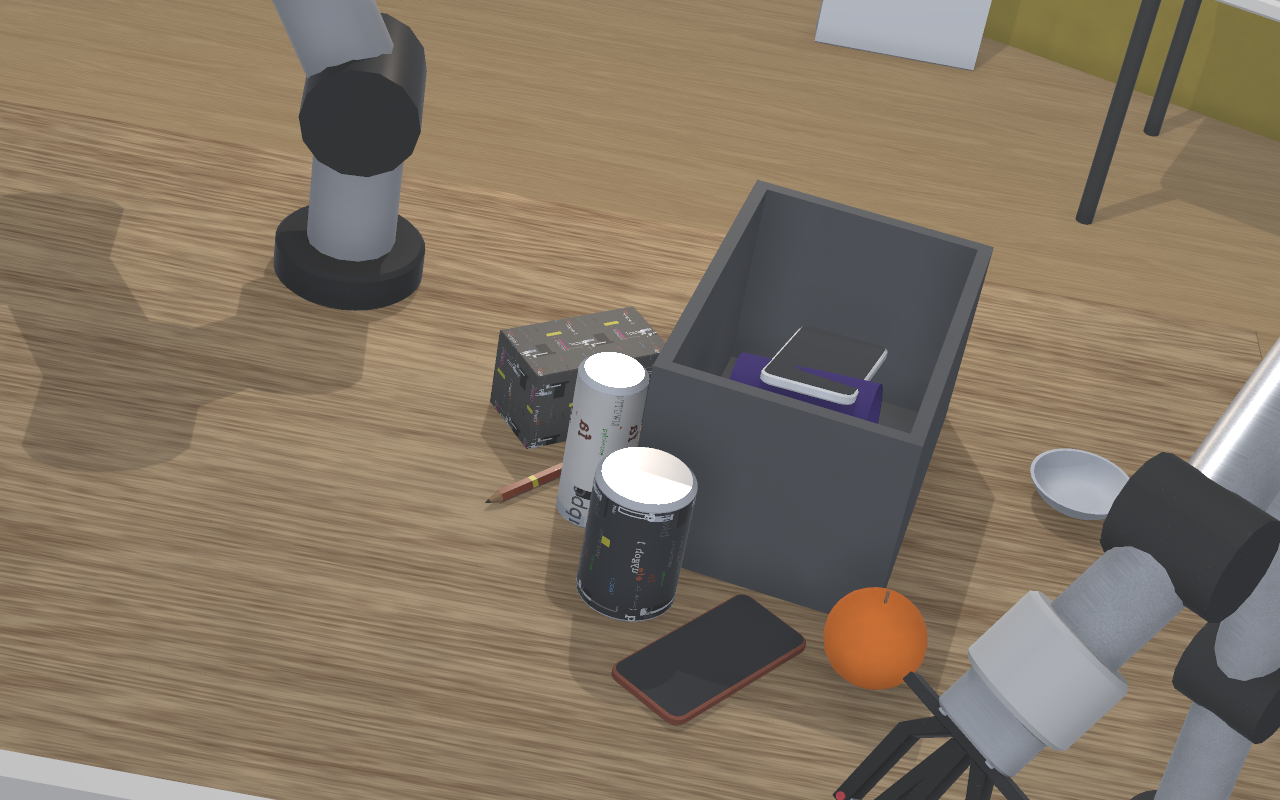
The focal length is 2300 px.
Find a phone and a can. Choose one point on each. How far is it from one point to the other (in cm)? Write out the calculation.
Phone: pixel (824, 358), depth ~ 181.1 cm
Can: pixel (636, 533), depth ~ 161.9 cm
Difference in the image plane ~ 19.5 cm
Depth difference = 181.1 - 161.9 = 19.2 cm
Distance = sqrt(difference in the image plane**2 + depth difference**2) = sqrt(19.5**2 + 19.2**2) = 27.4 cm
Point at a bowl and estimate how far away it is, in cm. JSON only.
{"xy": [1077, 482], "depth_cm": 189.2}
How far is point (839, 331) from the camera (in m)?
1.92
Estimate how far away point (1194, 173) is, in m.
3.89
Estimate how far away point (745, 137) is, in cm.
375.3
